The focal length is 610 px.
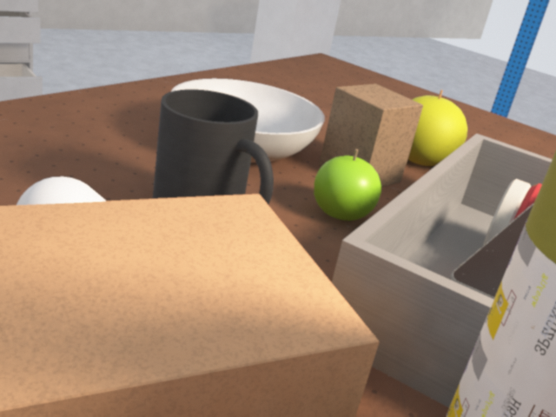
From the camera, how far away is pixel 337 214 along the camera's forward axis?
1.752ft

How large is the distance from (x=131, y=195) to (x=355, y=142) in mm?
226

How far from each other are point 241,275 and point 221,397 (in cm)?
7.5

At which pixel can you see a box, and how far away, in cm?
(372, 129), 58.9 cm

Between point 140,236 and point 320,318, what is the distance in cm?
11.5

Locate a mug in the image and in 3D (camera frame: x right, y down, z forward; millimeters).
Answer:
(208, 146), at (-52, -46, 452)

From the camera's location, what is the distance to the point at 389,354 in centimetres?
37.4

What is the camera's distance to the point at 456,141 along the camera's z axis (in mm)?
671

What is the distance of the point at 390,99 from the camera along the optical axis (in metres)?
0.609

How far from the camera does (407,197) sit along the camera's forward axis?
438 mm

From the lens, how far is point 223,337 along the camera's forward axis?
0.287m

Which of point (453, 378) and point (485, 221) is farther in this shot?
point (485, 221)

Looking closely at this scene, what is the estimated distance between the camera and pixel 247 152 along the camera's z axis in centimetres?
45.6

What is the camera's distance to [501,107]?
7.469 feet

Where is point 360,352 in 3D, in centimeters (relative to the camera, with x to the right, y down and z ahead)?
(4.1, 7.1, 30.3)

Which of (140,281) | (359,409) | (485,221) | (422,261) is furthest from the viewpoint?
(485,221)

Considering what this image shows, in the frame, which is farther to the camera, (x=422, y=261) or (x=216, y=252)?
(x=422, y=261)

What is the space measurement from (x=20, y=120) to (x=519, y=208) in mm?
484

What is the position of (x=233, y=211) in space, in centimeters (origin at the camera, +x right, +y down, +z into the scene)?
(-2.9, 0.2, 39.7)
